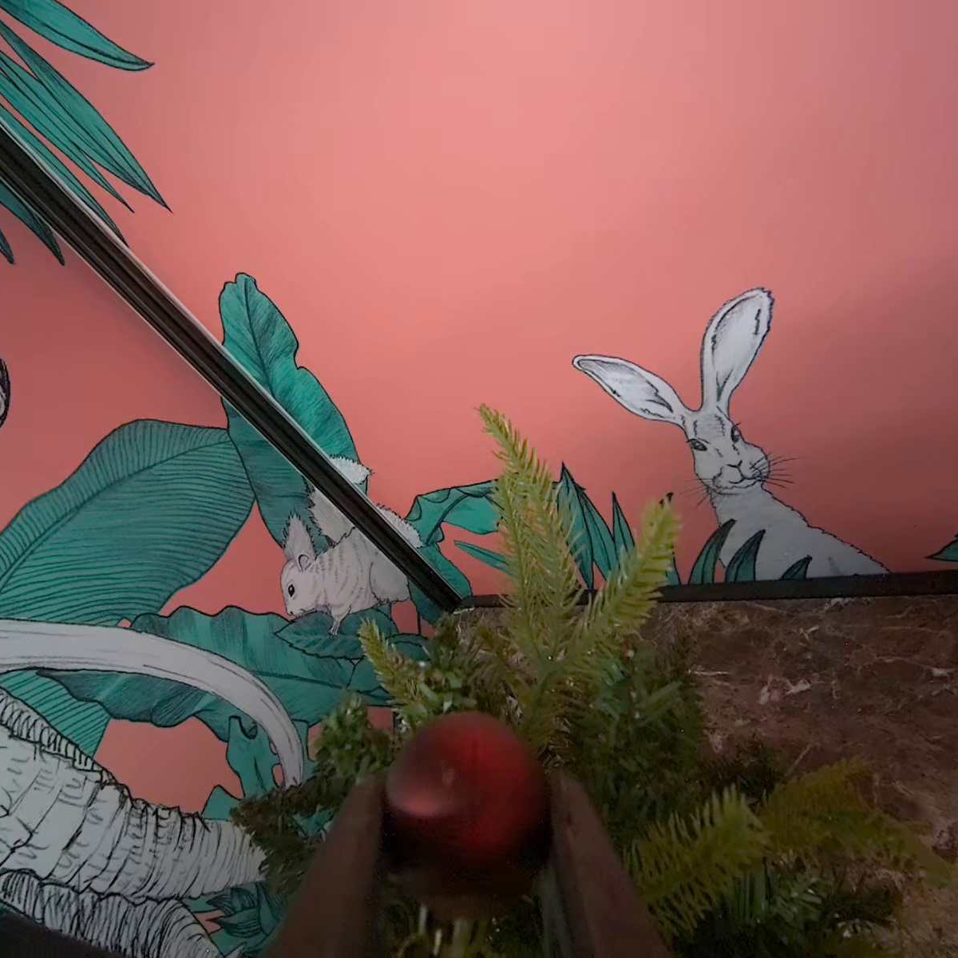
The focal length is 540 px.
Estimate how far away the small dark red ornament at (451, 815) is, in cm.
8.2
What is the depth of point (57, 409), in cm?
60.8
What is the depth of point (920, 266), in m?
0.323
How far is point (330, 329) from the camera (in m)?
0.605
